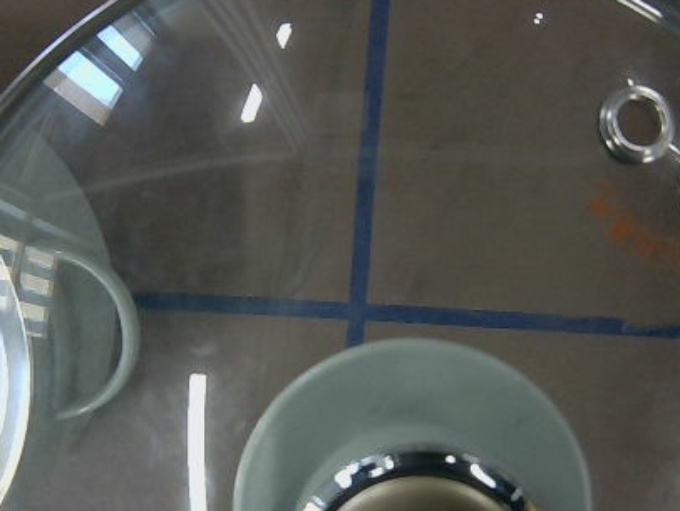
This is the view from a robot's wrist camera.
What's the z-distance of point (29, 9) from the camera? 406 millimeters
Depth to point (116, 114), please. 195 millimeters
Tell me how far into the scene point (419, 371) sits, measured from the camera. 147 millimeters
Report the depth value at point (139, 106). 197 millimeters
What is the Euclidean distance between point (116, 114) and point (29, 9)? 252 millimeters
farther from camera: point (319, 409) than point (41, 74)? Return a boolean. false
